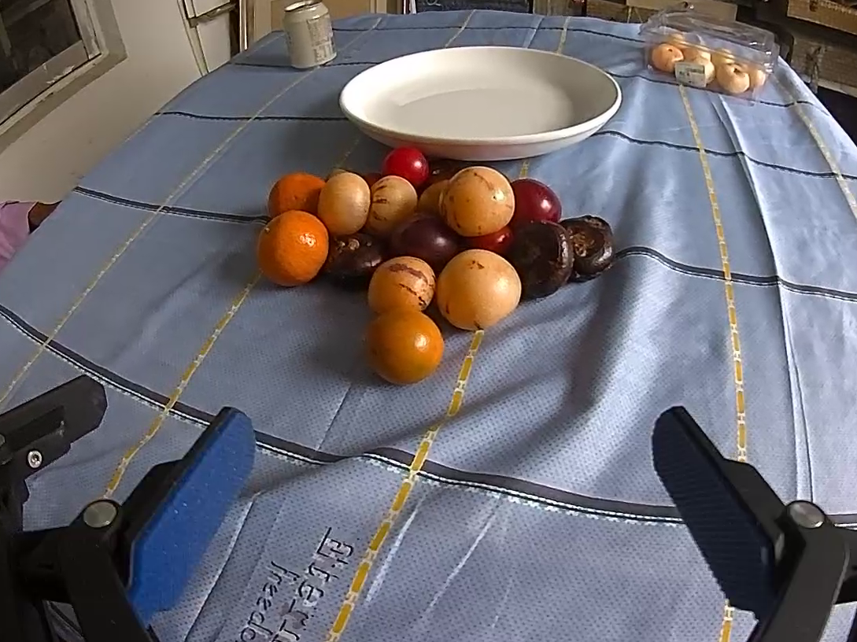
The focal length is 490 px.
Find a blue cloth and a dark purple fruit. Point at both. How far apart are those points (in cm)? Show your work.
Blue cloth: pixel (456, 573), depth ≈ 17.4 cm
Dark purple fruit: pixel (539, 254), depth ≈ 27.0 cm
Difference in the image plane ≈ 14.4 cm
Depth difference = 27.0 − 17.4 = 9.6 cm
Distance = √(difference in the image plane² + depth difference²) = √(14.4² + 9.6²) = 17.3 cm
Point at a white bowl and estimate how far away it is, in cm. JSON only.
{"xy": [460, 101], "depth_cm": 46.3}
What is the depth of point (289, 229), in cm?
28.0
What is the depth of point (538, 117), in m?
0.43
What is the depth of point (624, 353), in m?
0.24
